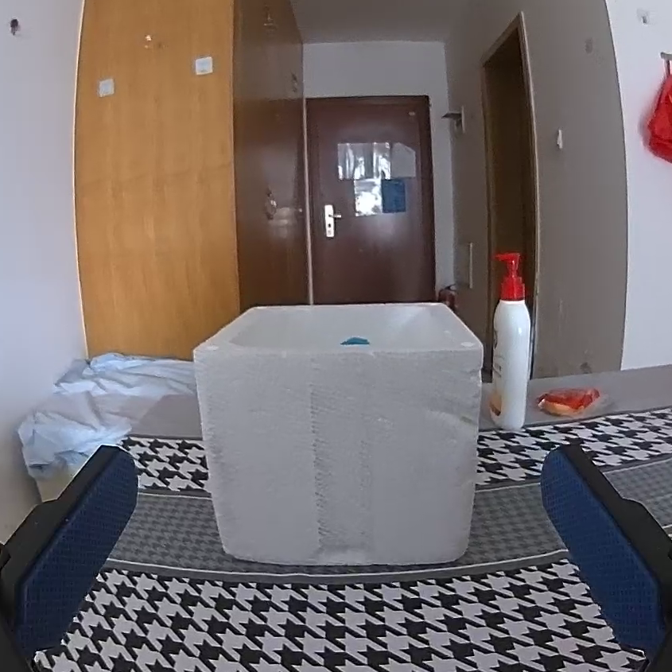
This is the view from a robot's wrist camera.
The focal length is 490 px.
Judging by the image, how wide do you think the white foam box is? In cm, please. Format: JSON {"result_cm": 17.5}
Where along the depth axis is the houndstooth tablecloth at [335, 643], counting from the camera? In cm, please. Format: JSON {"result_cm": 23.9}
Compute the norm of the vector from the houndstooth tablecloth to the white foam box at [340, 442]. In cm, please. Format: JSON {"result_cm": 12.7}
